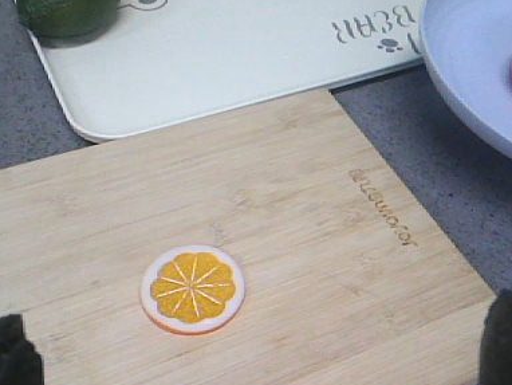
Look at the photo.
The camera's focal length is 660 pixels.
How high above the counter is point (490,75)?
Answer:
1.2 in
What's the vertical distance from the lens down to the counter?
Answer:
12.3 in
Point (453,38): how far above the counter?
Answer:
1.9 in
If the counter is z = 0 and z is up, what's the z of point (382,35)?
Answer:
0.0 in
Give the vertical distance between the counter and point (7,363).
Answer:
9.0 in
